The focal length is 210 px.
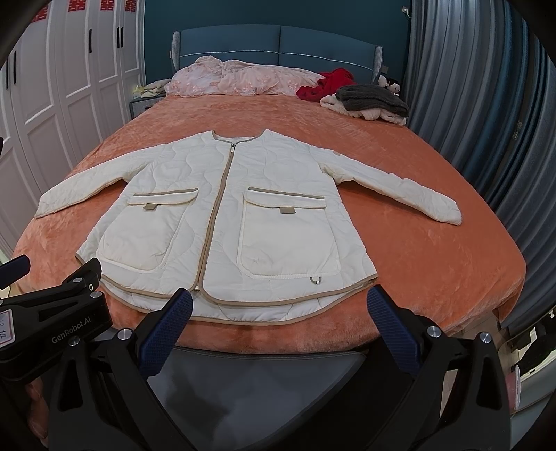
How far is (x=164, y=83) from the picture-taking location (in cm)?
146.6

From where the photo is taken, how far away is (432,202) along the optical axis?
0.506m

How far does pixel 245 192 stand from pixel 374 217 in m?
0.294

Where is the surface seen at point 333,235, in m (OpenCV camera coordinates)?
(0.098, 0.018, 0.368)

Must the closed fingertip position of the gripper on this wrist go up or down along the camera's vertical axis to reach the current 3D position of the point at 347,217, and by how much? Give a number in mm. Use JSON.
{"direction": "up", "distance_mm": 52}

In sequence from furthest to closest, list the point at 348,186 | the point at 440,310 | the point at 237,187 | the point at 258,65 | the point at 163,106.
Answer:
the point at 258,65 > the point at 163,106 > the point at 348,186 > the point at 237,187 > the point at 440,310

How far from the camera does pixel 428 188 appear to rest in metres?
0.560

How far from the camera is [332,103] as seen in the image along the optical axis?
114.7cm

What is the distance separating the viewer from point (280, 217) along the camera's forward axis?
39.3 cm

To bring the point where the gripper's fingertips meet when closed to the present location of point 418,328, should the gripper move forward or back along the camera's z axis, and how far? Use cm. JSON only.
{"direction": "back", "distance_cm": 6.1}

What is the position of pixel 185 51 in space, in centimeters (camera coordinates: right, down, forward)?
(-84.3, -158.9, 133.8)

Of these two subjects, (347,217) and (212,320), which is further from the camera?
(347,217)

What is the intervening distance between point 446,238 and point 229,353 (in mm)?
546

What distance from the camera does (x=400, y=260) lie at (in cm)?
36.9

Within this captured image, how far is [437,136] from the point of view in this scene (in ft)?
4.428

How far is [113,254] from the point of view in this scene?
290 mm

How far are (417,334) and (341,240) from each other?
0.991ft

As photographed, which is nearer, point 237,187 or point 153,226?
point 153,226

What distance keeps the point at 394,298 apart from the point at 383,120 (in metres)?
1.279

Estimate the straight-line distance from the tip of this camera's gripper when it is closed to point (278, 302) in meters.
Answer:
0.167

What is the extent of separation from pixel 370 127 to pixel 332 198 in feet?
2.656

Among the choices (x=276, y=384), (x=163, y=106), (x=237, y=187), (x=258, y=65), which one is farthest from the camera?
(x=258, y=65)

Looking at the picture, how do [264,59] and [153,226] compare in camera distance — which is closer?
[153,226]

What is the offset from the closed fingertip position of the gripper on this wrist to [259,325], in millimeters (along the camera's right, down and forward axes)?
(-26, 107, 151)

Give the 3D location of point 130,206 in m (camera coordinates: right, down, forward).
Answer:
(-0.318, -0.041, 0.384)

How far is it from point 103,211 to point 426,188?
0.920 m

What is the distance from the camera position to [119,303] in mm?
262
